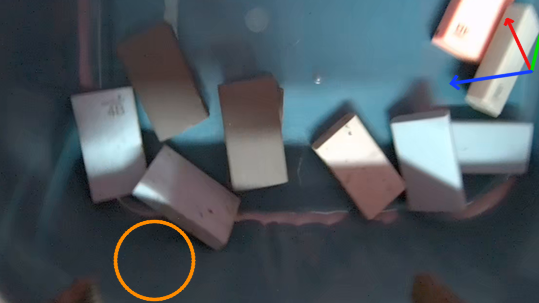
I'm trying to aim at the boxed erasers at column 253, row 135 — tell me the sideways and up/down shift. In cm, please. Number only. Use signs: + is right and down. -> (+0.0, -1.4)
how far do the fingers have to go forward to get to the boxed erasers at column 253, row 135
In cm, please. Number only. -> 5.7
